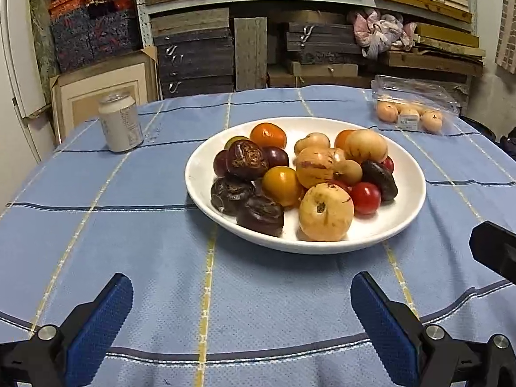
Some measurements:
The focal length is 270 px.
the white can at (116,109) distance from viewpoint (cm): 37
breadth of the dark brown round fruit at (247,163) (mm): 38
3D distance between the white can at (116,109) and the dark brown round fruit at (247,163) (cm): 26
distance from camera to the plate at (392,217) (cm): 23
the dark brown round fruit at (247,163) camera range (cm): 25
